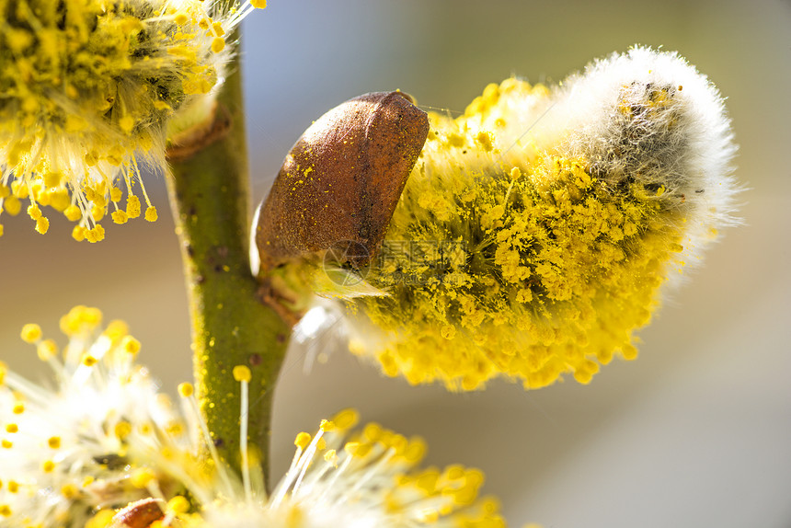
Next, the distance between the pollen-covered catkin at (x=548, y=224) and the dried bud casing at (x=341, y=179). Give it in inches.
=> 0.4 inches
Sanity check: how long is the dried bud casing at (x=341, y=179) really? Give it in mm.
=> 10 millimetres
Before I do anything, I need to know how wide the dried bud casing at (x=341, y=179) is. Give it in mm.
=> 5 millimetres
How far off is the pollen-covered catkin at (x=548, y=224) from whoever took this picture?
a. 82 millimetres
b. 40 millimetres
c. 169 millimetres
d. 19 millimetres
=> b
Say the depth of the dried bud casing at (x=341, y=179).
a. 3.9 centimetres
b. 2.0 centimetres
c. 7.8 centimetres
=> a
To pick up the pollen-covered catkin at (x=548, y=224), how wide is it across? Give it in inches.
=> 0.5 inches
